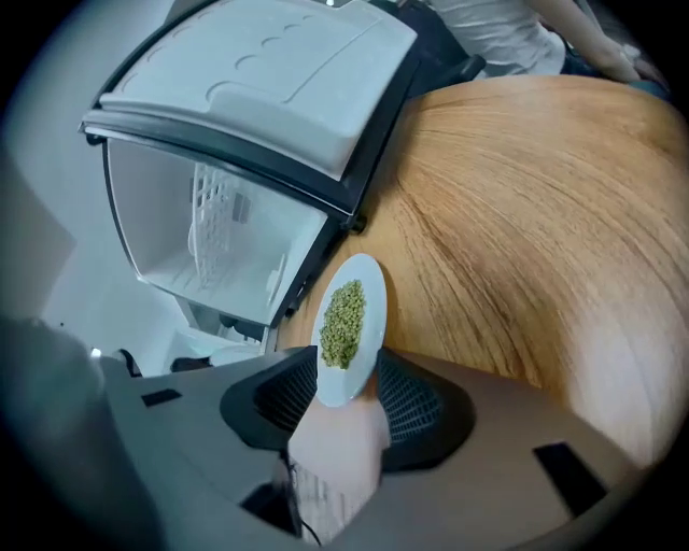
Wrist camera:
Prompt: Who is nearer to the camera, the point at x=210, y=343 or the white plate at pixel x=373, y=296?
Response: white plate at pixel x=373, y=296

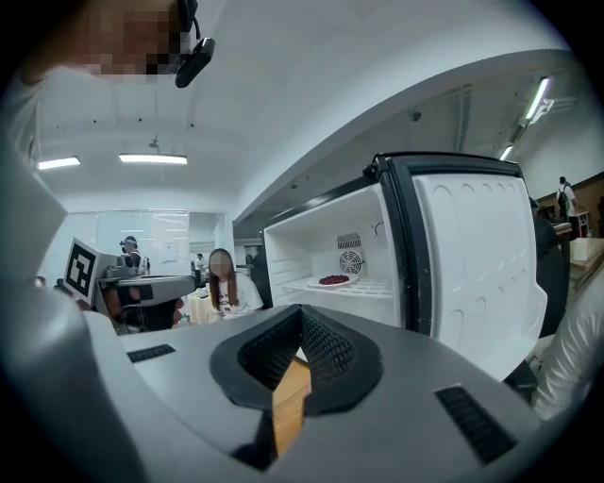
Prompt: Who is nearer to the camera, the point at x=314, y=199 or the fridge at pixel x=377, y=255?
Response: point at x=314, y=199

